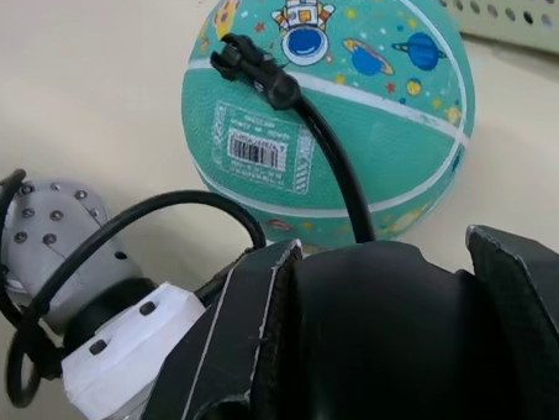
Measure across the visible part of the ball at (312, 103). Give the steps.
Physical span ≈ 15.3 cm
Opposite edges: (184, 125), (470, 76)
Span in the image = √((470 - 184)² + (125 - 76)²) = 290 px
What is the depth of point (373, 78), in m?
0.22
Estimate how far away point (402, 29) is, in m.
0.23
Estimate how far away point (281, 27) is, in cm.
22.2
